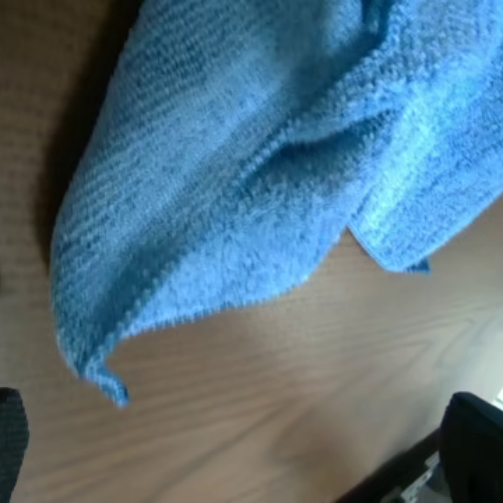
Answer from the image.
gap fingertips the blue cloth seen at [310, 118]	3.1 inches
